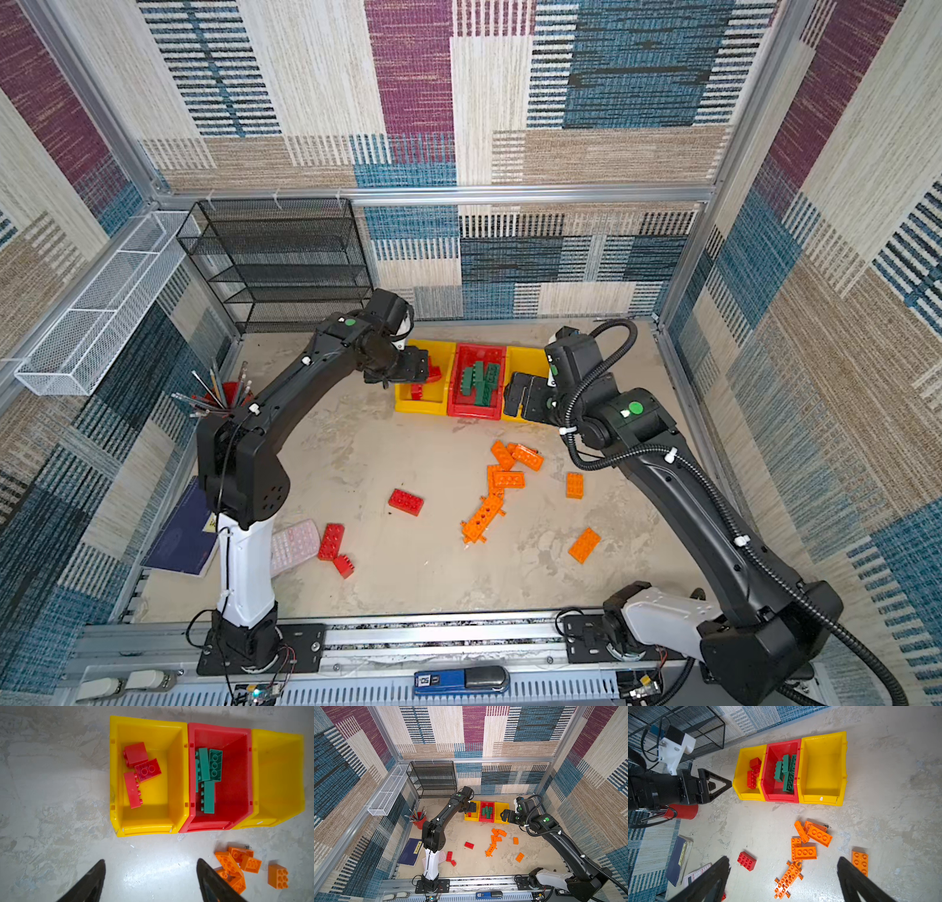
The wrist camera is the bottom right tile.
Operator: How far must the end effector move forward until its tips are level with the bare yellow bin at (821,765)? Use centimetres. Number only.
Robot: 32.2
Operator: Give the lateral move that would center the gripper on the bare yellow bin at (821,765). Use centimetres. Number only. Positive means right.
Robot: 13.4
